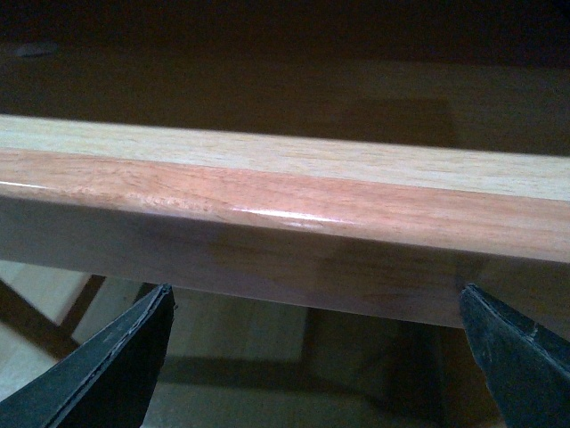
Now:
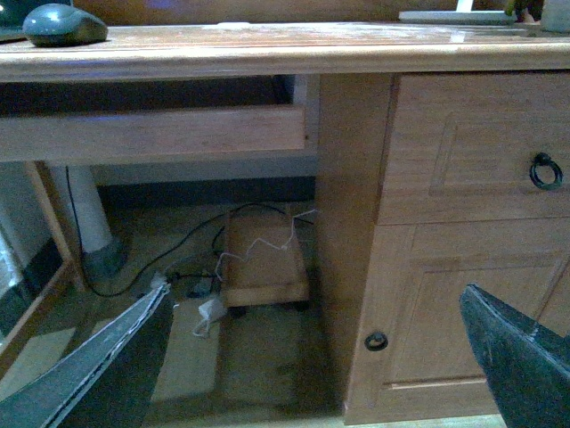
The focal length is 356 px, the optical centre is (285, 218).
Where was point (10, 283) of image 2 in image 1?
hidden
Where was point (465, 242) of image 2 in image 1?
out of view
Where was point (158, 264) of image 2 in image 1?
hidden
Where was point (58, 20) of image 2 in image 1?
out of view
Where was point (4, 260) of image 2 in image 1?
hidden
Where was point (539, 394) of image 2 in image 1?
on the gripper
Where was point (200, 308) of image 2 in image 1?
hidden
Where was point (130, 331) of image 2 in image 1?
on the gripper
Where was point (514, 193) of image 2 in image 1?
out of view
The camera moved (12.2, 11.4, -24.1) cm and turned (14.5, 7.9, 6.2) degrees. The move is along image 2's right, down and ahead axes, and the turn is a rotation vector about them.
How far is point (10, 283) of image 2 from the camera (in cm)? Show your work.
Same point in image 1: hidden, so can't triangulate
Depth by eye ≈ 85.3 cm
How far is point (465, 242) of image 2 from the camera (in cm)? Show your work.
Same point in image 1: out of view, so can't triangulate
Depth by eye ≈ 51.8 cm
